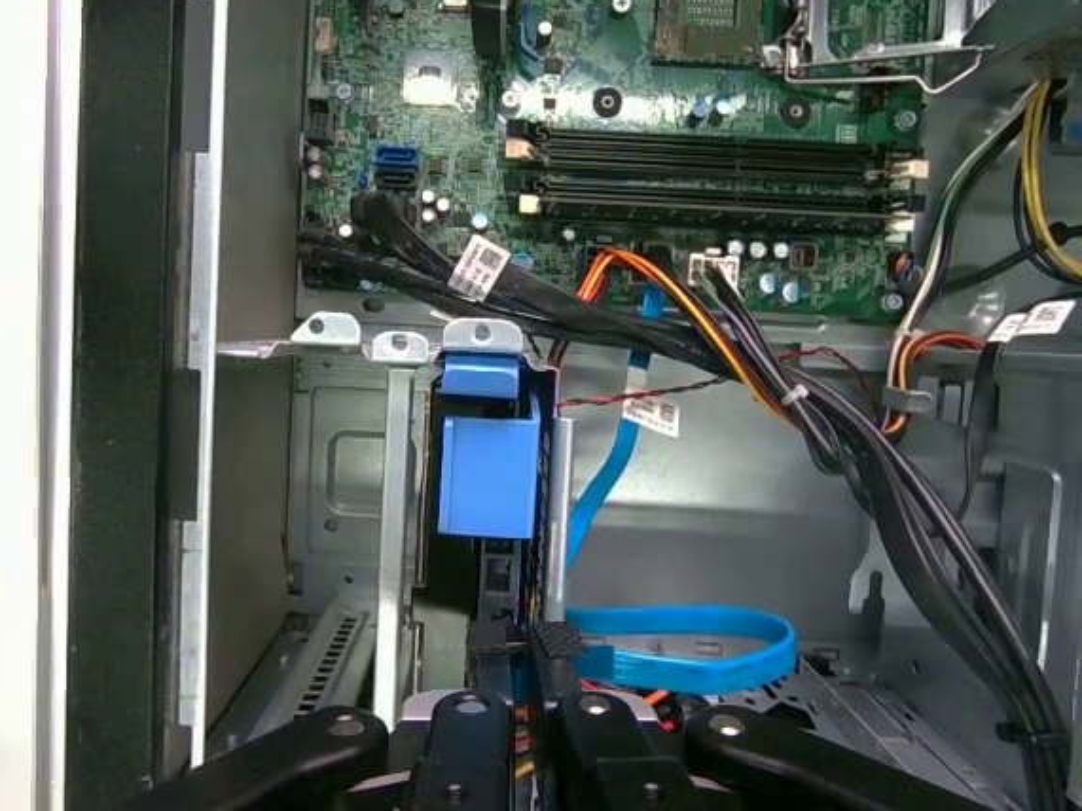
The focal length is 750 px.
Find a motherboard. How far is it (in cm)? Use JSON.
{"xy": [558, 72], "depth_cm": 30.1}
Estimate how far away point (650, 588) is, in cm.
32.9
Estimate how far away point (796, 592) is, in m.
0.327
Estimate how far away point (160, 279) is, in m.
0.150
